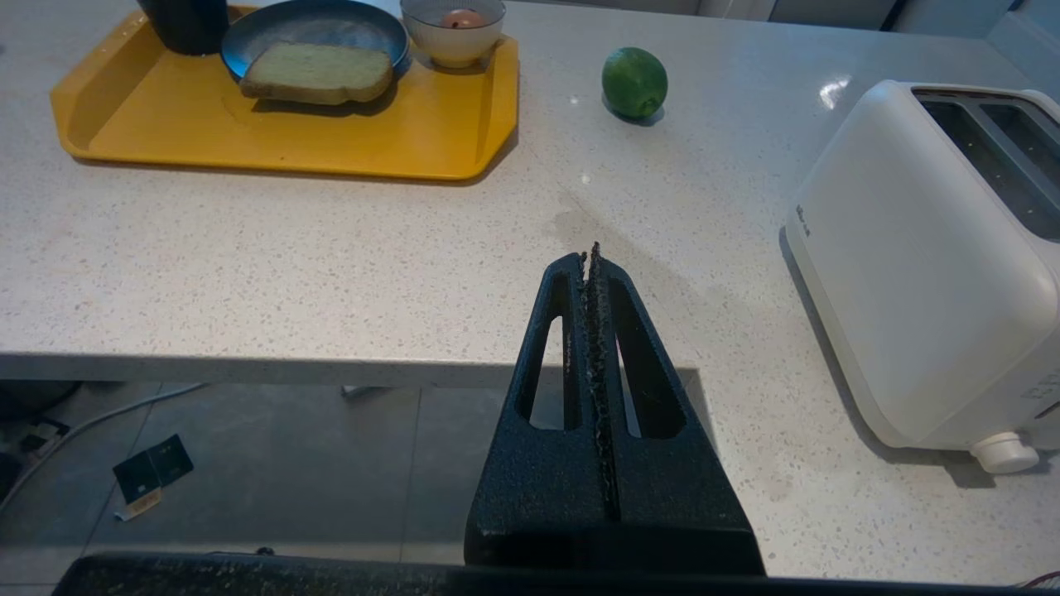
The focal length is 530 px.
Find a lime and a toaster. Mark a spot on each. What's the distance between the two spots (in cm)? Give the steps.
Lime: pixel (634, 73), depth ≈ 55.3 cm
Toaster: pixel (922, 228), depth ≈ 31.6 cm
Offset in the image plane ≈ 23.1 cm
Depth offset = 55.3 − 31.6 = 23.7 cm
Total distance = √(offset in the image plane² + depth offset²) = √(23.1² + 23.7²) = 33.1 cm
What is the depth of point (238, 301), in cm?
39.6
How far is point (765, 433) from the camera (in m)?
0.369
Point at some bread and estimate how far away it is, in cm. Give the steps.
Location: (329, 75)
Edge pixels: (248, 69), (391, 79)
Span in pixels = √((391 − 248)² + (79 − 69)²) = 143 px
Actual span ≈ 13.9 cm
Depth = focal length × actual span / span in pixels = 530 × 13.9 / 143 = 51.5 cm
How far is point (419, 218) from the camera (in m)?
0.466
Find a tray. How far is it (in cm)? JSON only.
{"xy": [149, 104], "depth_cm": 53.0}
